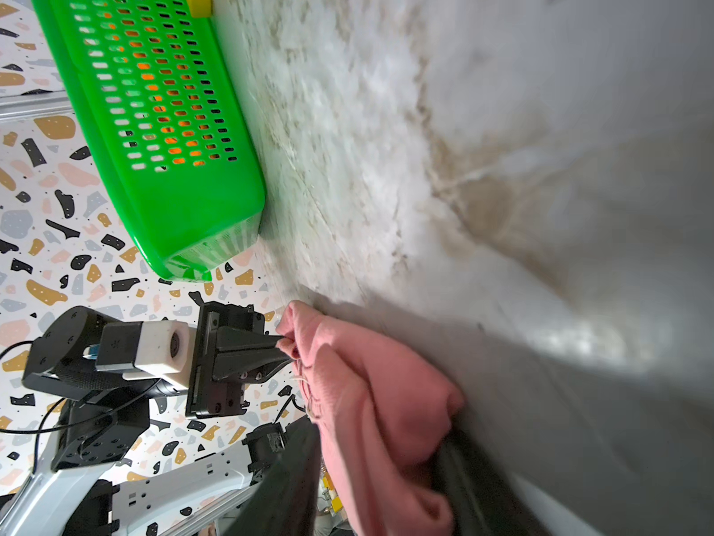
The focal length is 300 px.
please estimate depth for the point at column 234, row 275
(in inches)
34.5
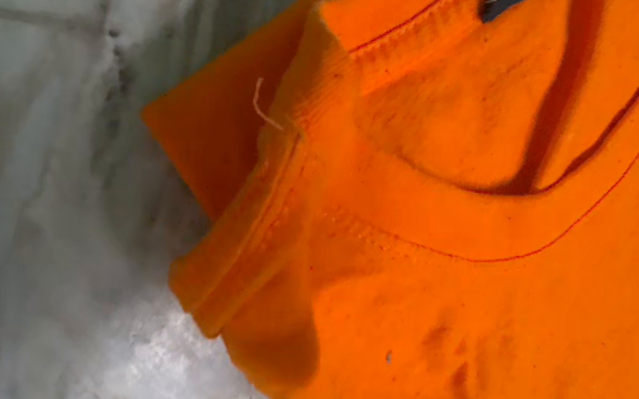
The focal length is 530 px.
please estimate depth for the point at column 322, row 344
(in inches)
4.8
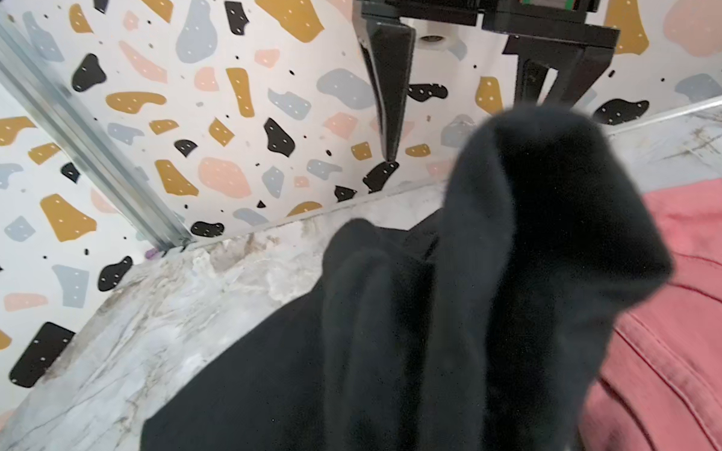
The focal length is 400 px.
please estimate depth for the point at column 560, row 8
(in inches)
6.7
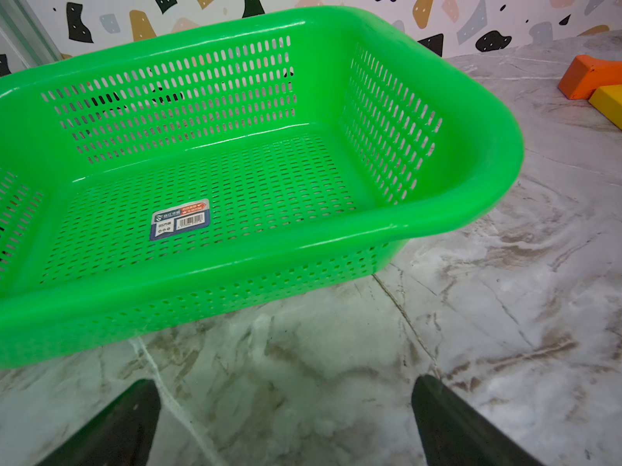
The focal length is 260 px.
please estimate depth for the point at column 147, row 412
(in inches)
3.1
